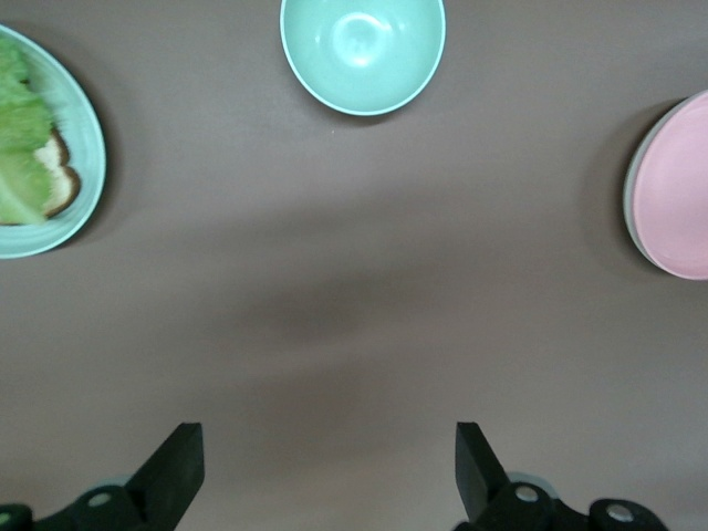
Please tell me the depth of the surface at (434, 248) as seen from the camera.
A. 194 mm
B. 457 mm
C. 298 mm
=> B
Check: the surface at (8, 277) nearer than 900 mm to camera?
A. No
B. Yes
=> B
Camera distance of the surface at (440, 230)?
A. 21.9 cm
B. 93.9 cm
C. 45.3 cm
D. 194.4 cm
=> C
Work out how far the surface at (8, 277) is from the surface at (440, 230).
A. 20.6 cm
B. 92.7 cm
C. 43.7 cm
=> C
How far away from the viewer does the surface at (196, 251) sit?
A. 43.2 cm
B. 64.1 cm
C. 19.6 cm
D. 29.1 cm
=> A
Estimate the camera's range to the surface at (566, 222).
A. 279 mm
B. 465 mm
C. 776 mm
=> B
